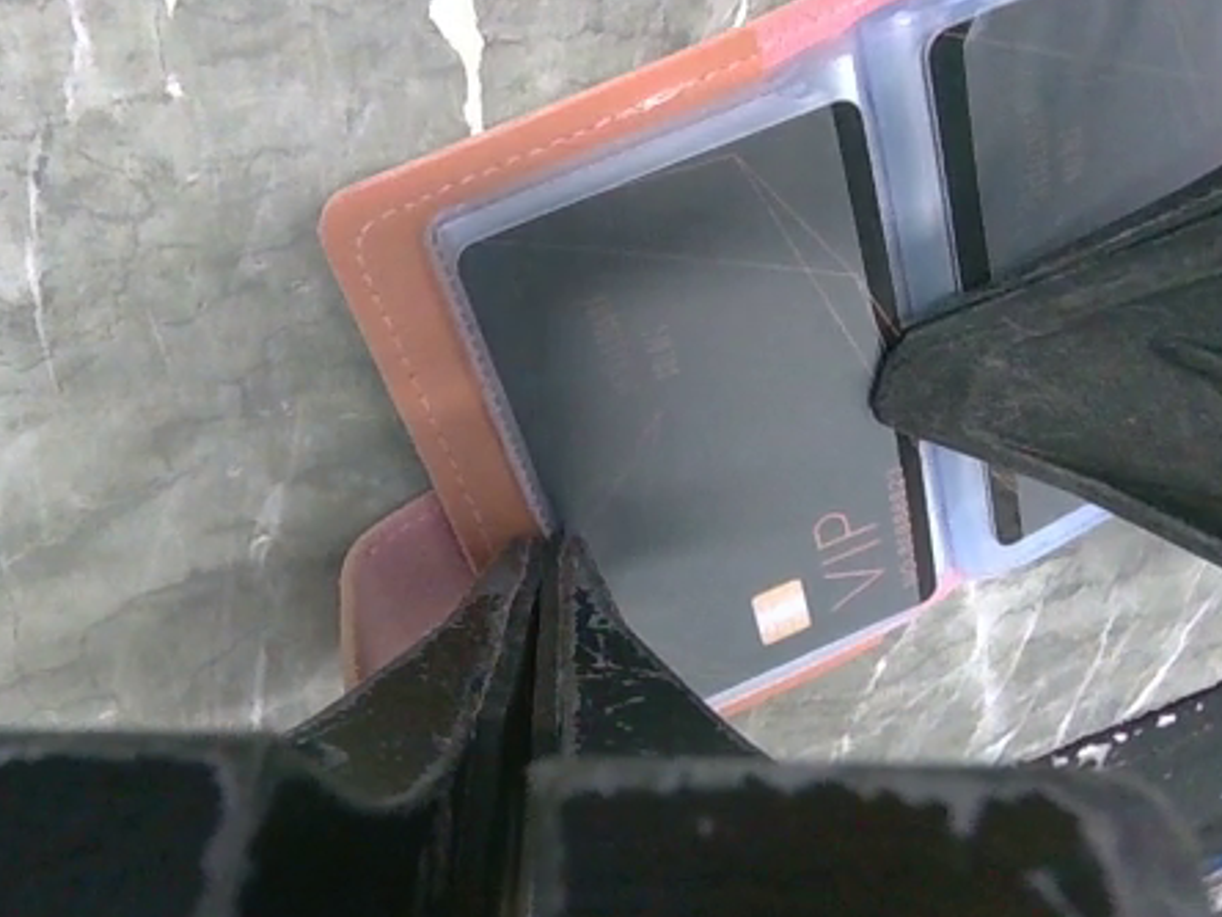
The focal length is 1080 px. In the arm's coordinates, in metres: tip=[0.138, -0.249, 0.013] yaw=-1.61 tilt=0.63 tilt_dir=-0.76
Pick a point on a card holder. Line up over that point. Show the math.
Card holder: at (766, 81)
Where the gripper would land: (569, 535)
Gap right in the image: about 0.027 m
Gap up in the image: about 0.062 m
Image right, in the arm's axes = (cos(yaw), sin(yaw)) = (cos(-1.61), sin(-1.61)) = (-0.039, -0.999)
Image up, in the arm's axes = (-sin(yaw), cos(yaw)) = (0.999, -0.039)
Move = gap right * image right + gap up * image up = 0.027 * (-0.039, -0.999) + 0.062 * (0.999, -0.039) = (0.061, -0.029) m
New position = tip + move = (0.138, -0.249) + (0.061, -0.029) = (0.199, -0.278) m
Distance to move = sqrt(0.061^2 + (-0.029)^2) = 0.068 m
Lined up to begin with (within 0.02 m)? 0.068 >= 0.02, so no
